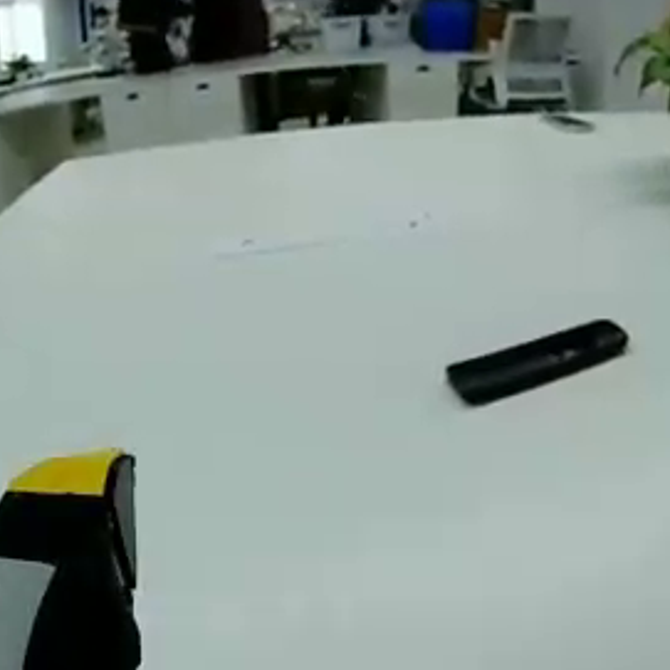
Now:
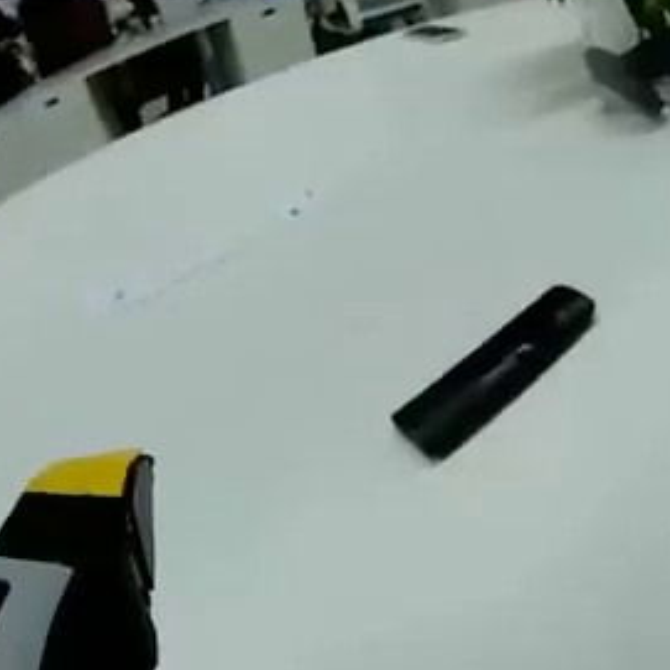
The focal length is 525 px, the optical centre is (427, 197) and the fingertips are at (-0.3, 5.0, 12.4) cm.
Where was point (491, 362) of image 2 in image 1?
[536, 354]
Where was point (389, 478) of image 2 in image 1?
[429, 416]
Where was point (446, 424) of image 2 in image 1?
[487, 385]
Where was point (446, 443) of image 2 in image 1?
[483, 397]
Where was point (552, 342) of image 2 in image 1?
[589, 355]
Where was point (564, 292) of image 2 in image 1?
[608, 326]
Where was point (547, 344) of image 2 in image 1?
[584, 355]
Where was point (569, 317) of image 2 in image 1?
[607, 343]
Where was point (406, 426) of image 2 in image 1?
[455, 378]
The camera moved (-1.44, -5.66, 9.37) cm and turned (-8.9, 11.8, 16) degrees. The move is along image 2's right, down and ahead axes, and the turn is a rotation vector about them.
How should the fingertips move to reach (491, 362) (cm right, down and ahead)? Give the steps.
In image 1: (536, 354)
Lens distortion: small
Without the rotation = (536, 354) rotated by (8.9, -11.8, -16) degrees = (452, 247)
Disparity in y = 247 - 362 = -115 px
Pixels from centre = 247 - 197 = 50 px
Depth = (focal length * move down - pixels from centre * move ahead) / disparity = (525 * (-5.66) - 50 * 9.37) / (-115) = (-2971.5 - 468.5) / (-115) = -3440 / (-115) = 29.9 cm
Right of the camera ~ 3.8 cm
Down from the camera ~ 9.8 cm
Offset = (right, down, depth) - fingertips = (3.8, 9.8, 29.9) - (-0.3, 5.0, 12.4) = (4.1, 4.8, 17.5) cm
Between the fingers? no
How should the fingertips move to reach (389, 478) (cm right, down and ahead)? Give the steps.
In image 1: (429, 416)
Lens distortion: too large to triangulate
Estimated depth ~ 26.1 cm
Right of the camera ~ -2.1 cm
Down from the camera ~ 15.6 cm
Offset = (right, down, depth) - fingertips = (-2.1, 15.6, 26.1) - (-0.3, 5.0, 12.4) = (-1.8, 10.6, 13.7) cm
Between the fingers? no
